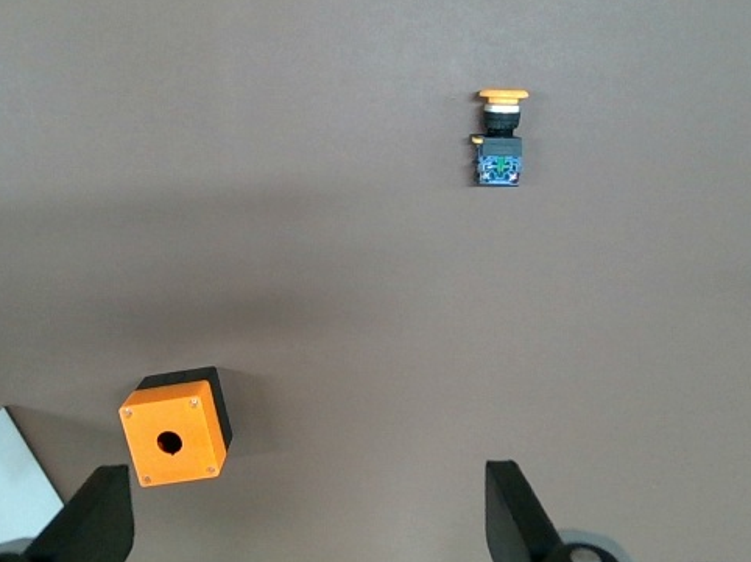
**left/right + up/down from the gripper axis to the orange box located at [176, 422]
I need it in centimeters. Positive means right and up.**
(-13.2, -12.3)

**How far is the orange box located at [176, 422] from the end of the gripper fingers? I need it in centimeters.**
38.3

